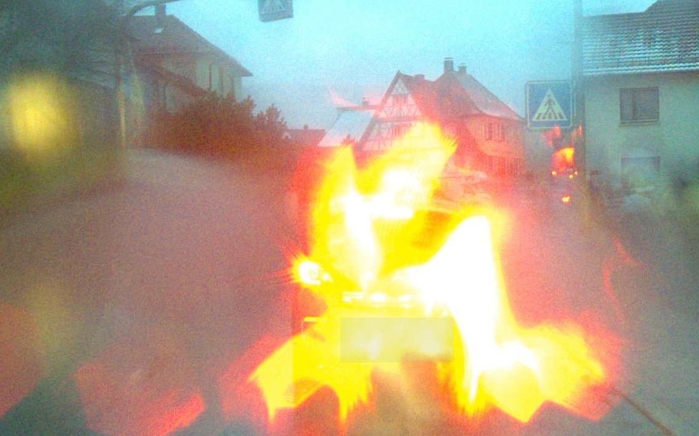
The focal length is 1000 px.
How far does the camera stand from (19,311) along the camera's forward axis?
12640mm

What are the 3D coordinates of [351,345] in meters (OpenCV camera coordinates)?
(0.01, 0.87, 7.18)

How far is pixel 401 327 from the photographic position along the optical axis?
7.14 meters

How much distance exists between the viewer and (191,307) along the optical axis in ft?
84.6

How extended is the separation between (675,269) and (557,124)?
3110mm

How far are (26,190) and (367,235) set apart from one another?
82.4ft

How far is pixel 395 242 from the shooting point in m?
7.25

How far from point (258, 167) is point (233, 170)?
111 cm

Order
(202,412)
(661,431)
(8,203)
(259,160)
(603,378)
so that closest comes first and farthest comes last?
1. (661,431)
2. (202,412)
3. (603,378)
4. (8,203)
5. (259,160)

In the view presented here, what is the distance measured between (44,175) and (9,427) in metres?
25.9

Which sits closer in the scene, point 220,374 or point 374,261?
point 374,261

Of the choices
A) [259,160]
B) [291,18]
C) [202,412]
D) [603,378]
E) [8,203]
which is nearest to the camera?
[202,412]

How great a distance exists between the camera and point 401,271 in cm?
727

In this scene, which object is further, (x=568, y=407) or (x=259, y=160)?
(x=259, y=160)

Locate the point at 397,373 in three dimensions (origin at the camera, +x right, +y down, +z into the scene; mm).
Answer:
(347, 1056, 7117)

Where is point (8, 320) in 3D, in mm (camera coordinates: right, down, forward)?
(-4059, 1163, 12038)

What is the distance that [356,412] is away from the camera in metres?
7.12

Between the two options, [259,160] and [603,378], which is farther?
[259,160]

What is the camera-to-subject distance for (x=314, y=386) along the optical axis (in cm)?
725

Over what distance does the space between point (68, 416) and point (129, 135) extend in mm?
19523

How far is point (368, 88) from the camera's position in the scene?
23.2ft

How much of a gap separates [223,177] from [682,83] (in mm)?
19433

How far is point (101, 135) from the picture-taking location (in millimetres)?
25583
